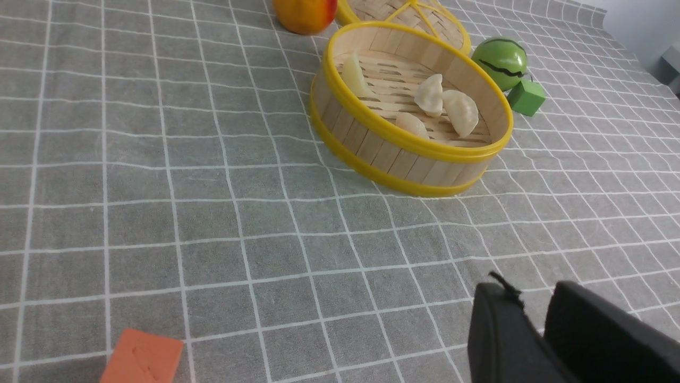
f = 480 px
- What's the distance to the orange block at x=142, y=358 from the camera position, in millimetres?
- It's roughly 271 millimetres from the lens.
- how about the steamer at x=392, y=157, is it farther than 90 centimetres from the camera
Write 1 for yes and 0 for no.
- 0
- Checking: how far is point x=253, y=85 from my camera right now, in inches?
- Close to 20.8 inches.
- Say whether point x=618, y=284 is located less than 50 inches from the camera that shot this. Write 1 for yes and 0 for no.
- 1
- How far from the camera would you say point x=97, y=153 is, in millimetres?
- I'd say 392 millimetres.
